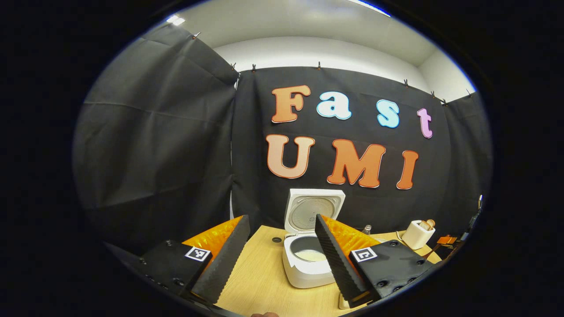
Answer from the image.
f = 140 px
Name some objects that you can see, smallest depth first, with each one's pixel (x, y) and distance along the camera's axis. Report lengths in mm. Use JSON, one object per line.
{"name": "blue letter", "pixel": [389, 111], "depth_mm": 725}
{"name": "orange letter", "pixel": [346, 158], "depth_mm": 805}
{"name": "blue letter", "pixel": [335, 104], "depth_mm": 829}
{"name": "orange letter", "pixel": [286, 97], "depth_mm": 910}
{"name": "orange letter", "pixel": [276, 143], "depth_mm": 936}

